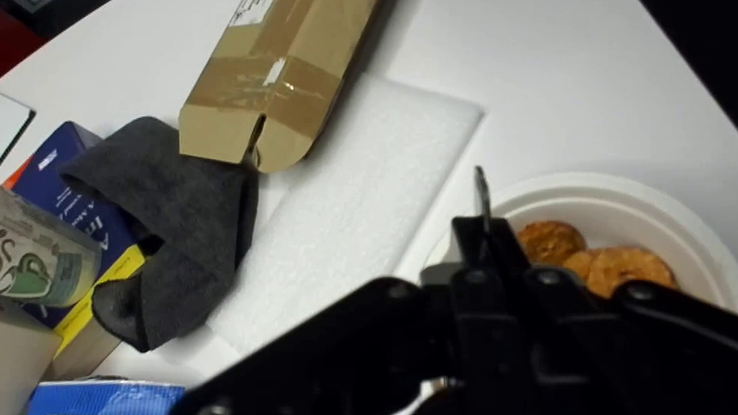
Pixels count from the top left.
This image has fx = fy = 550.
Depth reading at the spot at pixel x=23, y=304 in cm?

47.3cm

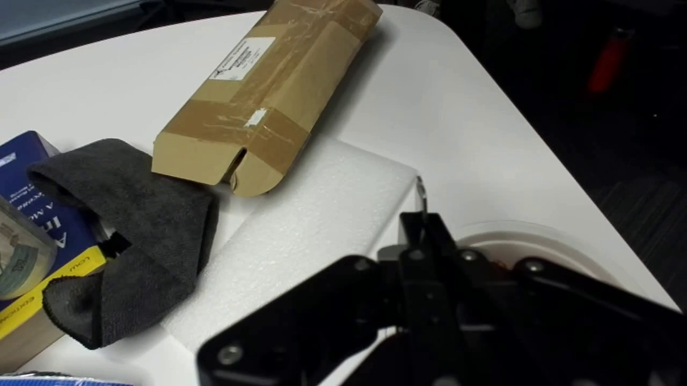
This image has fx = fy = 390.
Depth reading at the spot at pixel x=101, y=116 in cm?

51.0cm

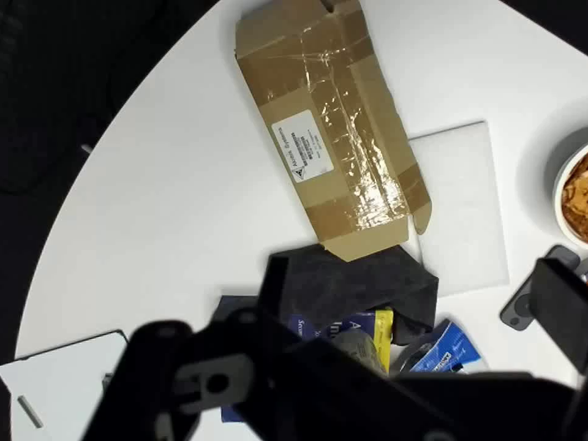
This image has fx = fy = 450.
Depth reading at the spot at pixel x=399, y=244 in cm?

61.3cm

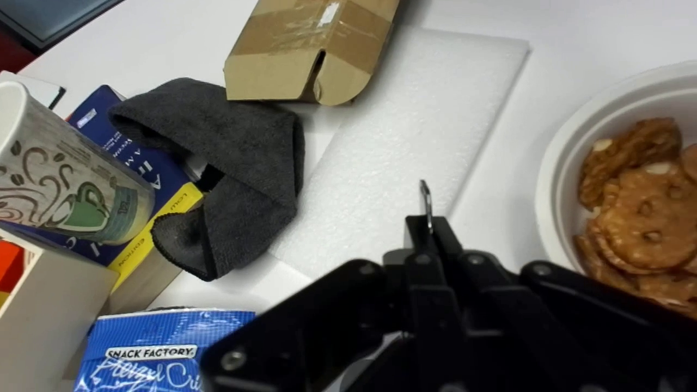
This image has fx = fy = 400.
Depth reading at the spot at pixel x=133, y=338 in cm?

27.9cm

